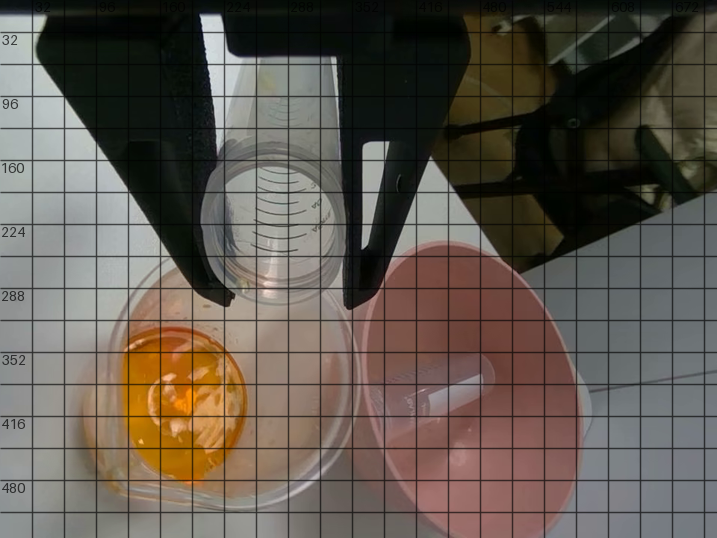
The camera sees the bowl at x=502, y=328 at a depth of 30.5 centimetres.
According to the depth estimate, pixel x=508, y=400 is 30.2 centimetres from the camera.
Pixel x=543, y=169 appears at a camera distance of 111.1 centimetres.
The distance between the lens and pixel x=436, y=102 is 7.4 centimetres.
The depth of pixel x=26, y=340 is 20.2 centimetres.
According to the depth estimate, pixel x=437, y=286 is 29.8 centimetres from the camera.
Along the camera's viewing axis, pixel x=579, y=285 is 67.1 centimetres out.
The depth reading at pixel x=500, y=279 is 28.8 centimetres.
